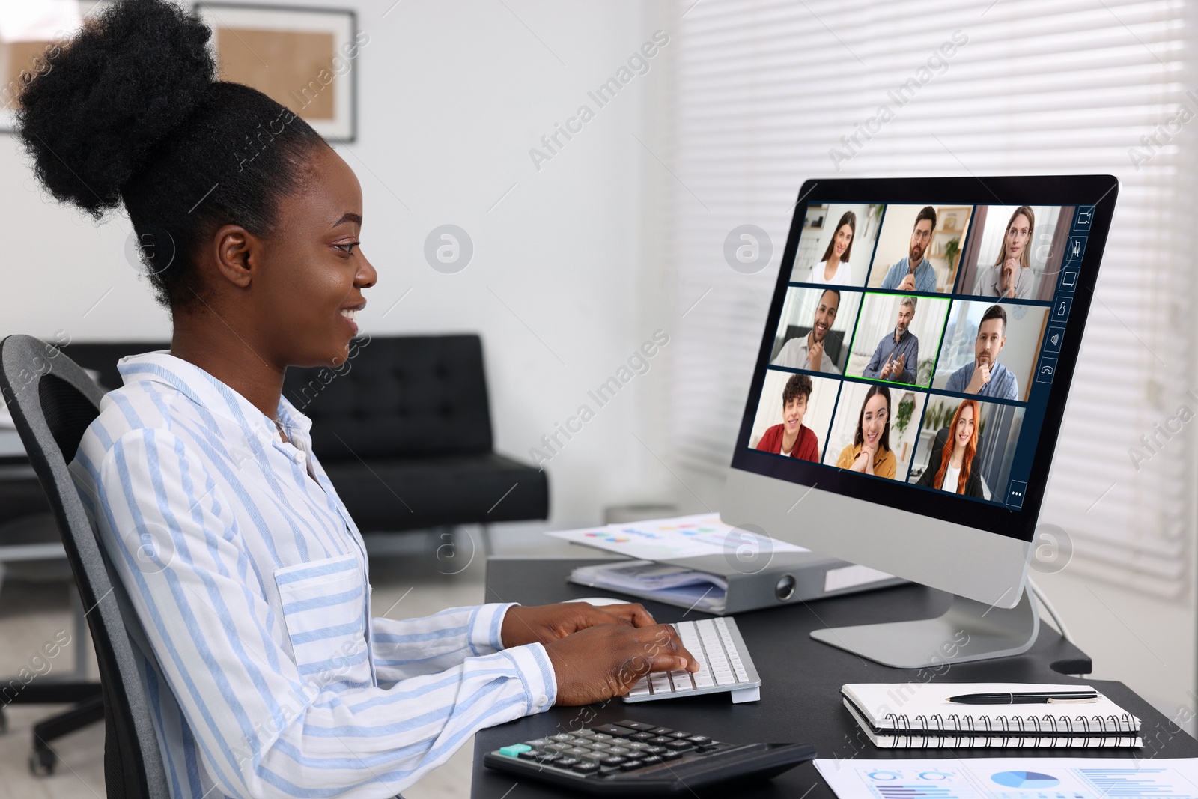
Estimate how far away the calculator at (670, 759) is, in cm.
83.5
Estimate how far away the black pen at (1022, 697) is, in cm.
96.5
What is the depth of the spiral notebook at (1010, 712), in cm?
92.5
